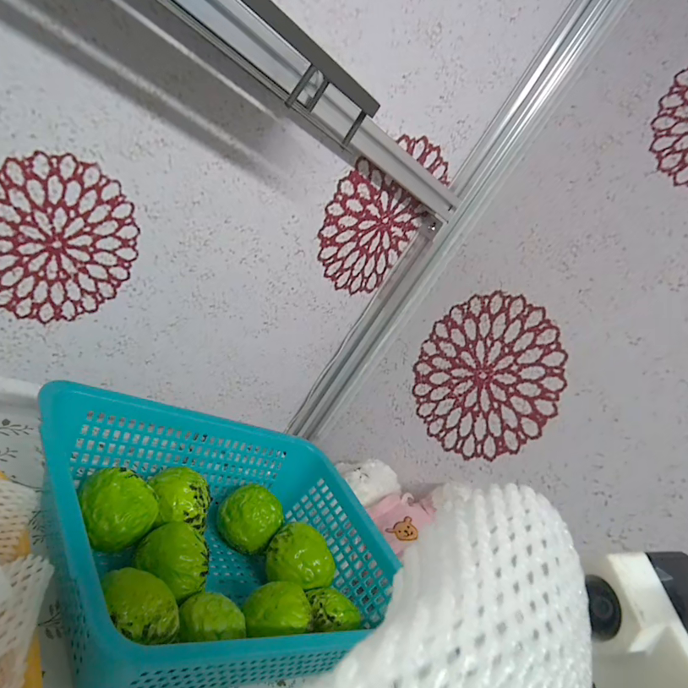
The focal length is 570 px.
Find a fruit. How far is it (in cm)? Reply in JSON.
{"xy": [119, 501], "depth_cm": 49.2}
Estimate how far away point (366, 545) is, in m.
0.612
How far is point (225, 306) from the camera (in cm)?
71.4
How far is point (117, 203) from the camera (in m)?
0.571
